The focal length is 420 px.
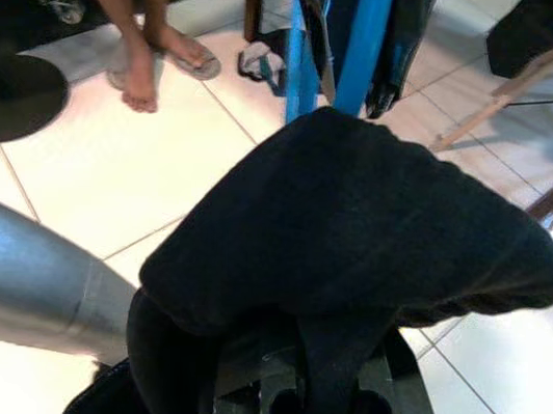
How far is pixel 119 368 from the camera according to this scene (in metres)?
0.15

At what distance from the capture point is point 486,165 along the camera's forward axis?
3.592 feet

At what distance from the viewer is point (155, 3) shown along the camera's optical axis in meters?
1.08

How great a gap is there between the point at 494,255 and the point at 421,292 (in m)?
0.01

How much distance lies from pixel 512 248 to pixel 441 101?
1244mm

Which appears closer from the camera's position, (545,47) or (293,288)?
(293,288)

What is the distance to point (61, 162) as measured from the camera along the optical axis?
38.06 inches

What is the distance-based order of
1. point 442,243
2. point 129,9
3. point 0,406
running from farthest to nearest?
point 129,9
point 0,406
point 442,243

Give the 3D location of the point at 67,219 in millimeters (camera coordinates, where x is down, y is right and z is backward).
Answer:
(27, -457, -901)

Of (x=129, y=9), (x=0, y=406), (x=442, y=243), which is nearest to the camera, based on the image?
(x=442, y=243)

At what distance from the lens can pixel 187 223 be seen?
8.2 cm

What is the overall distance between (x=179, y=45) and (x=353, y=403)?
121.8 centimetres

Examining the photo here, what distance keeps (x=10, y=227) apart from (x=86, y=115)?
851mm

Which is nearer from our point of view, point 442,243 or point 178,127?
point 442,243

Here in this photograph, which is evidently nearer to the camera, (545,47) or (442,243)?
(442,243)

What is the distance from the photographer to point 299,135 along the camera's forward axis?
0.07 meters

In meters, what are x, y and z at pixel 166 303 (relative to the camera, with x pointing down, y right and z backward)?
(0.019, -0.021, -0.080)

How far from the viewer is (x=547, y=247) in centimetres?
8.0

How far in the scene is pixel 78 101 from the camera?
1.06 metres

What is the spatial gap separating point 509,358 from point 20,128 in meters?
1.21

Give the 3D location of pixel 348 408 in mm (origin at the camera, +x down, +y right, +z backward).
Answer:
(31, 11, -64)

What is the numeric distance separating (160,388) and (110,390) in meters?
0.06

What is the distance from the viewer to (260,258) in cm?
7.0
